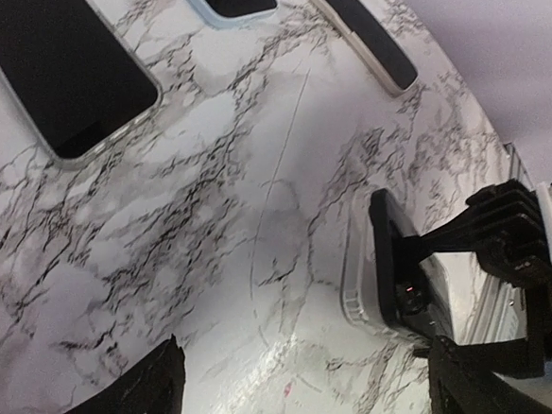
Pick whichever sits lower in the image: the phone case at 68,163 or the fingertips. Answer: the fingertips
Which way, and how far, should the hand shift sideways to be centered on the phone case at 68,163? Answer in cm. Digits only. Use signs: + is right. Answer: -12.1
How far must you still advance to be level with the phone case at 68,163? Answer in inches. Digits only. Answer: 2.5
